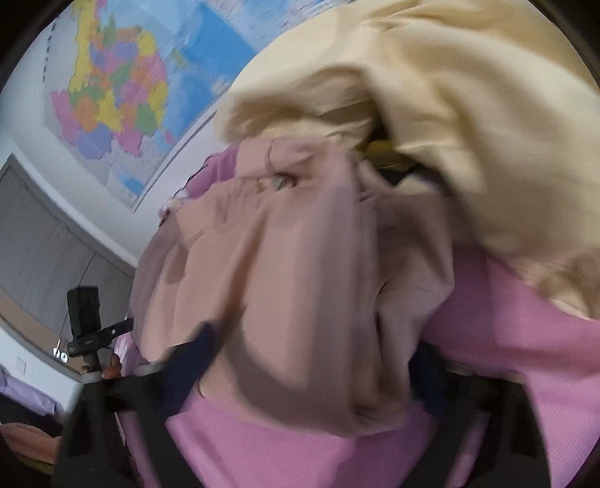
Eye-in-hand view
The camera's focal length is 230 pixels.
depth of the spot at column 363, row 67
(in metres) 0.077 metres
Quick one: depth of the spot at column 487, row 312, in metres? 0.078 metres
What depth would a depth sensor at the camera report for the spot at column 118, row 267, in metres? 1.084 metres
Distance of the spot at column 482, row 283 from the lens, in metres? 0.085 metres
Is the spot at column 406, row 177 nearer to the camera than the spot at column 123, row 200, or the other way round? the spot at column 406, row 177
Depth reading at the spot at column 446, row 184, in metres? 0.124 metres
